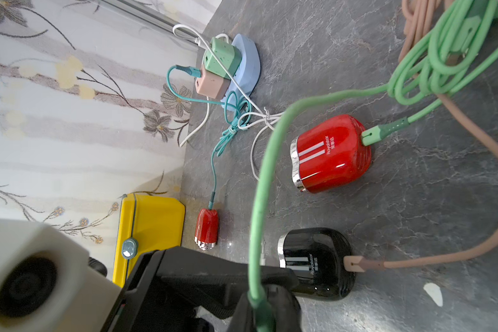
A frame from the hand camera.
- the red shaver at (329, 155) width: 5.9 cm.
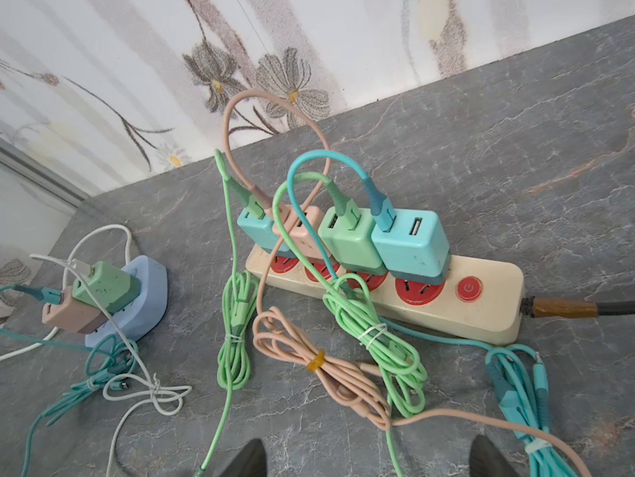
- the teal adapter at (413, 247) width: 5.2 cm.
